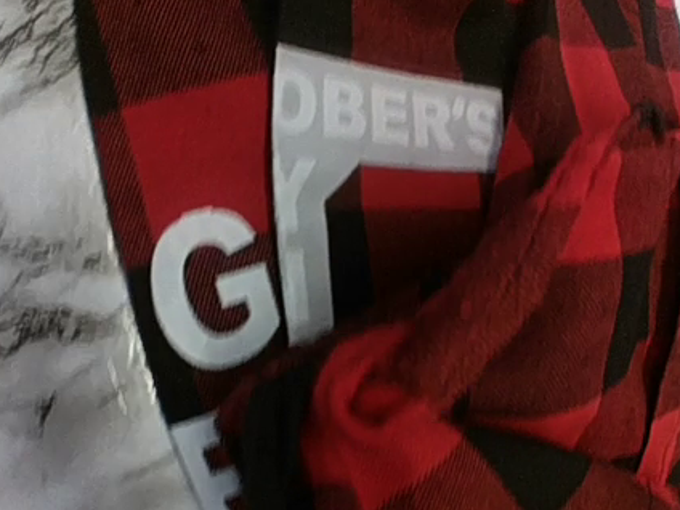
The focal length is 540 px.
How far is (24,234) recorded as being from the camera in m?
0.113

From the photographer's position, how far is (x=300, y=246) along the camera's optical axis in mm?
130

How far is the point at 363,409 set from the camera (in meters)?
0.109

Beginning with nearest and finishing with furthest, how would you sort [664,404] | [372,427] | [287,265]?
[372,427]
[287,265]
[664,404]

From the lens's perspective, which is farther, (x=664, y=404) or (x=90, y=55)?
(x=664, y=404)

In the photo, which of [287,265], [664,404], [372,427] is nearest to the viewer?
[372,427]

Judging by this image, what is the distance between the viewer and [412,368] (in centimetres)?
10.9

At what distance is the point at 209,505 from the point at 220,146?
0.286ft

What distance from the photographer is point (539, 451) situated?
0.119 m

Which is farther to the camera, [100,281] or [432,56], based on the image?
[432,56]

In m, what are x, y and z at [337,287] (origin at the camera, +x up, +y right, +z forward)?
(-0.008, -0.001, 0.133)

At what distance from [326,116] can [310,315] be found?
0.049 metres

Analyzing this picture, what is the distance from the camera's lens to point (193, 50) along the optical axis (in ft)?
0.386

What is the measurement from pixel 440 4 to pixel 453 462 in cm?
12.4

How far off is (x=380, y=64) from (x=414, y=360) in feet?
0.264

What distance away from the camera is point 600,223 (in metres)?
0.121

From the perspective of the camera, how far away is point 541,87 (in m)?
0.150

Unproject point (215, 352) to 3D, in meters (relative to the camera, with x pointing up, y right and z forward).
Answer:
(-0.022, -0.029, 0.123)

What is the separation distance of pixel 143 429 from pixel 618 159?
13.6 centimetres

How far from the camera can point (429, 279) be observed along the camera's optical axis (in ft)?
0.457

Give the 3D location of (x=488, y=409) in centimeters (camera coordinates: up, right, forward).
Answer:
(-3.6, 3.4, 11.8)

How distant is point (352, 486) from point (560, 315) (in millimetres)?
62

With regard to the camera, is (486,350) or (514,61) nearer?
(486,350)
